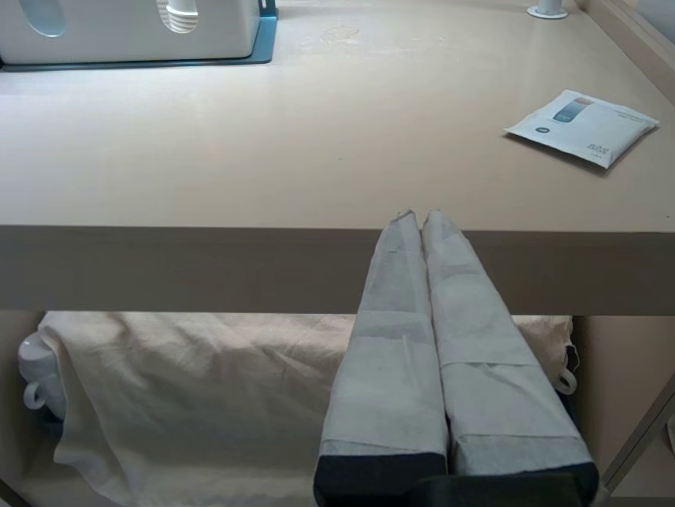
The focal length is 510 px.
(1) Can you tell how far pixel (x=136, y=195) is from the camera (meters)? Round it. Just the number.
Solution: 0.42
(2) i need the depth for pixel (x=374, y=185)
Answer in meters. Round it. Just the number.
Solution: 0.41
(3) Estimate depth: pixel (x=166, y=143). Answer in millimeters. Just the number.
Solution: 475
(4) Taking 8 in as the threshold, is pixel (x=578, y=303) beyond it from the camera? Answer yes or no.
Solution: yes
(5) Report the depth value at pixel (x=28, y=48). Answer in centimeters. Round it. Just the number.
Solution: 59
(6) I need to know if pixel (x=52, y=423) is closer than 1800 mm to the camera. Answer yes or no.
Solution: yes
